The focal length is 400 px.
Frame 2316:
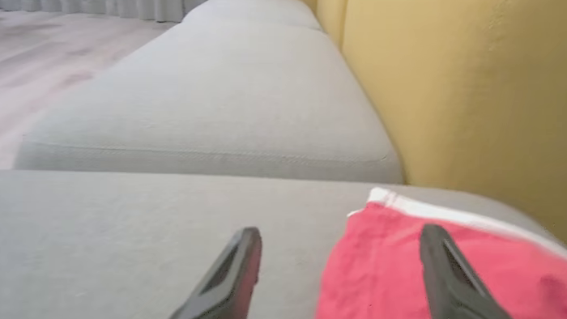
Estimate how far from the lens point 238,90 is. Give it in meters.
approx. 0.715 m
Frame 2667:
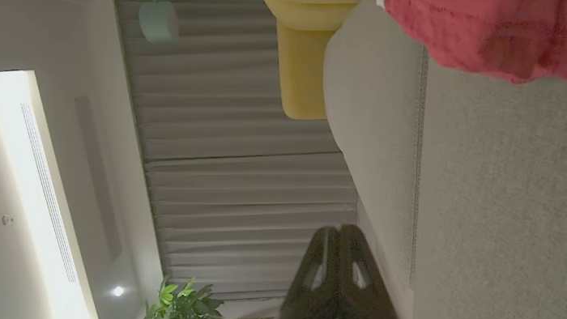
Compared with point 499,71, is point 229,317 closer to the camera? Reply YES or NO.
NO
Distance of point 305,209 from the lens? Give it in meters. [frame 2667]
approx. 4.043 m
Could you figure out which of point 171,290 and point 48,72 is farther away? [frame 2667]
point 171,290
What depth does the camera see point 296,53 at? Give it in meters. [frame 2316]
approx. 1.046 m
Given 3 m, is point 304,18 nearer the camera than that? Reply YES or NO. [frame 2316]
YES
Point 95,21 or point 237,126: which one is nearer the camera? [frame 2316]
point 237,126
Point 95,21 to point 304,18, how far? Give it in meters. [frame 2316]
approx. 2.206 m
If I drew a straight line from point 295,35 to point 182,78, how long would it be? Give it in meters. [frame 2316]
approx. 0.639 m
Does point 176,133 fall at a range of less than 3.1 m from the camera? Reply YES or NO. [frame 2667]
NO
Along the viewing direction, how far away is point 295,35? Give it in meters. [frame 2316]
approx. 1.317 m
